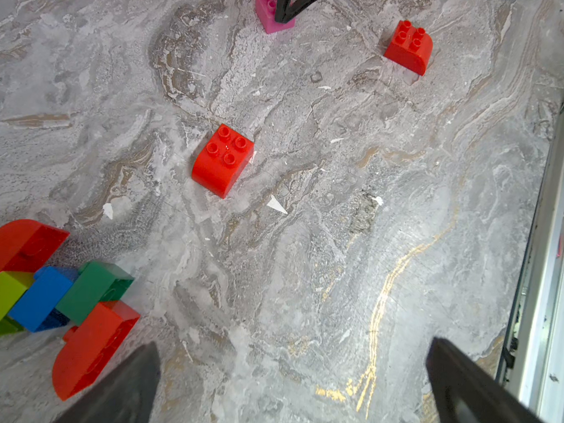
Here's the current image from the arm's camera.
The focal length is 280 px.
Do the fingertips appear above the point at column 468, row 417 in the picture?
Yes.
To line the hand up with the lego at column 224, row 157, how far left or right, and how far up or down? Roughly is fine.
It needs 5 cm left and 1 cm up.
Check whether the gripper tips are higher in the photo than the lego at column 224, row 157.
No.
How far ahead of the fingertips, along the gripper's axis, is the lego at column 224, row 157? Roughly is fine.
That'd be 14 cm.
